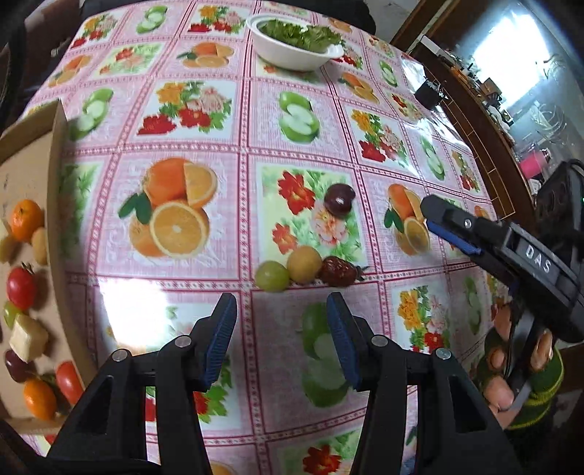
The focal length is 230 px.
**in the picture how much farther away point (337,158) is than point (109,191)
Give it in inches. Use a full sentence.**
Depth-wise, point (337,158) exceeds point (109,191) by 3.1 in.

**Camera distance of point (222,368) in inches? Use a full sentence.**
Point (222,368) has a depth from the camera of 5.3 in.

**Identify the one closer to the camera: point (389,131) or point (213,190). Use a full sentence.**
Weighing point (389,131) against point (213,190) for camera distance, the nearer is point (213,190).

